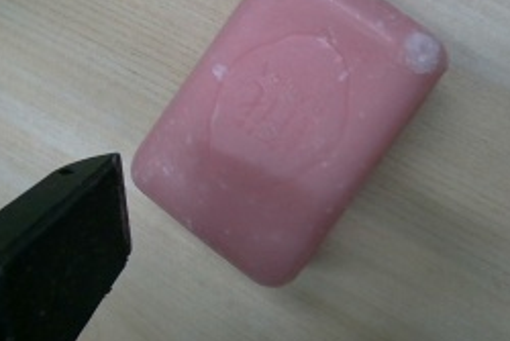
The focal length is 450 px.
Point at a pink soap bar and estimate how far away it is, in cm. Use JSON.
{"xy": [321, 66], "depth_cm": 10.7}
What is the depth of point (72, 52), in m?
0.147
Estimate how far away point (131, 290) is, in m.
0.143
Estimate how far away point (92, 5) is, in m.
0.147
